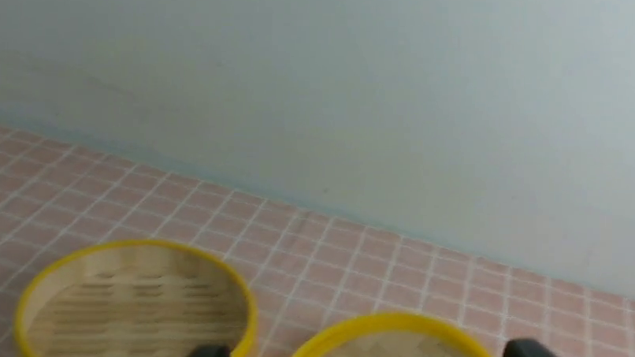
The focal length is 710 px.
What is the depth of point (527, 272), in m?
0.919
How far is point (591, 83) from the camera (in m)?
0.764
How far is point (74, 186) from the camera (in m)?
0.957
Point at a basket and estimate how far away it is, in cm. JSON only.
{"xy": [138, 299], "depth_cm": 75.7}
